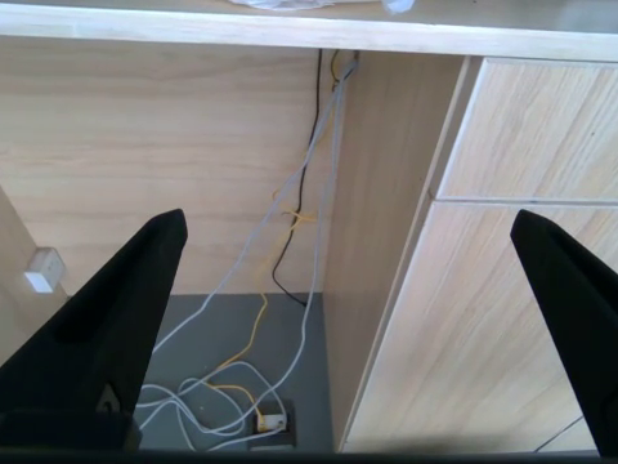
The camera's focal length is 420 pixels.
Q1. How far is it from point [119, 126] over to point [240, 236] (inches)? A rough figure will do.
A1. I'd say 15 in.

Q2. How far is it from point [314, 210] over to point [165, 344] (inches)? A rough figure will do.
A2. I'd say 21 in.

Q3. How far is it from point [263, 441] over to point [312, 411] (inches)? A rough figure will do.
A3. I'd say 5 in.

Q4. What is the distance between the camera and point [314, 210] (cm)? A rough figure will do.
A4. It's 103 cm away.

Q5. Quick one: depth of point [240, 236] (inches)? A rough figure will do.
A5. Somewhere near 43 in.

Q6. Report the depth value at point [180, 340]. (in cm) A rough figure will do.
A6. It's about 115 cm away.

